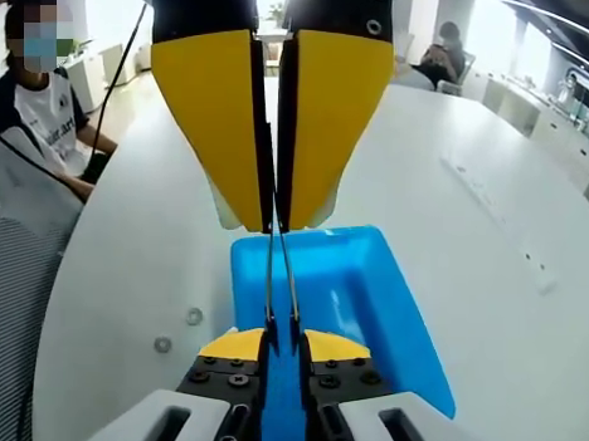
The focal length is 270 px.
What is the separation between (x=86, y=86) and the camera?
2.015 metres

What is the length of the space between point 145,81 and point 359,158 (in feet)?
13.217

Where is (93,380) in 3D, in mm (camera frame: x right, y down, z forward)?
(-162, 134, 141)

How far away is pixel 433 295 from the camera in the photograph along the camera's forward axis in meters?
0.229

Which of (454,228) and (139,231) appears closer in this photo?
(139,231)

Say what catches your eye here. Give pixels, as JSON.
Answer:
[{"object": "tweezers", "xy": [290, 275]}]

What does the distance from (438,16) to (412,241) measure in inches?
156.28

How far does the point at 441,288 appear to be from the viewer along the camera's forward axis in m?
0.234

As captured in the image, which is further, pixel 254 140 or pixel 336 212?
pixel 336 212

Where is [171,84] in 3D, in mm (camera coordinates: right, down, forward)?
(-24, -27, 44)

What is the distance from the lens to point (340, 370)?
75 millimetres

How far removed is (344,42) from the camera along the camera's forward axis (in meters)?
0.044

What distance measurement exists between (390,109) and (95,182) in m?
0.900

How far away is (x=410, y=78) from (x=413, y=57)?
155.2 centimetres

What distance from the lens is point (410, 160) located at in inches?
15.90

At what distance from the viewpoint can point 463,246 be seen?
27.5 cm

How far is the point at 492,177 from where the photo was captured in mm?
398
